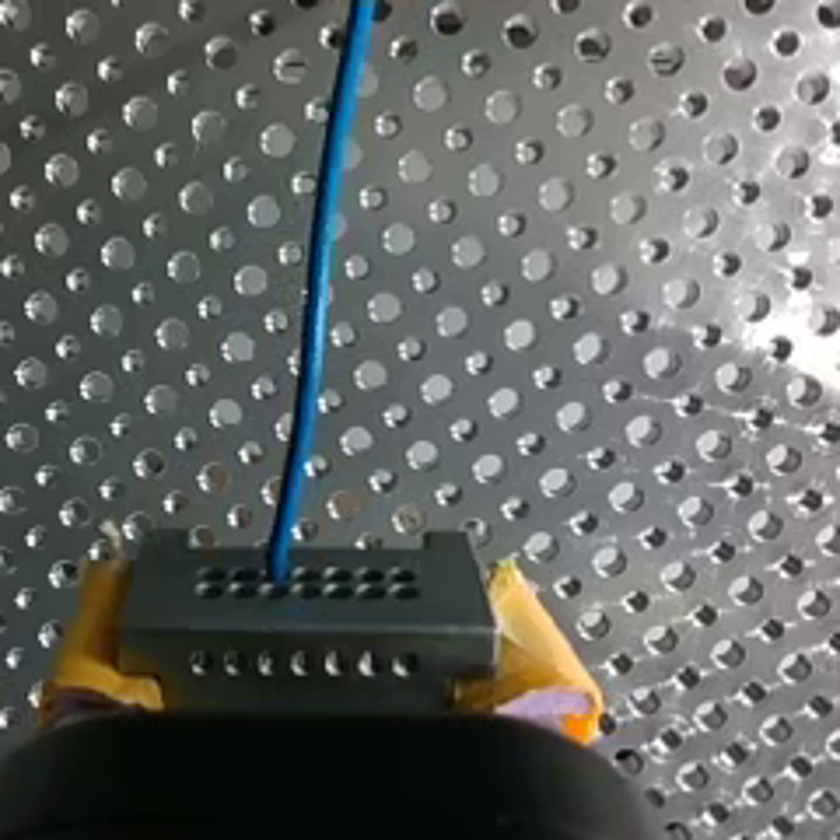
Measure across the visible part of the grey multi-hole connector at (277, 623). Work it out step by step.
Real size ≈ 4.1 cm
Edge pixels: (120, 623), (491, 623)
Size in the image = 491 - 120 = 371 px
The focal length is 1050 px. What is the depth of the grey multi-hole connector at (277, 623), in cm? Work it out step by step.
Depth = focal length × real size / size in the image = 1050 × 4.1 / 371 = 11.6 cm
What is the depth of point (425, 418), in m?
0.310
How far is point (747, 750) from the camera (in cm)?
32.1
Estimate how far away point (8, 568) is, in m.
0.330
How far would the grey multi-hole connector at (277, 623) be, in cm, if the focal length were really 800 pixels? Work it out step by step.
Depth = focal length × real size / size in the image = 800 × 4.1 / 371 = 8.8 cm
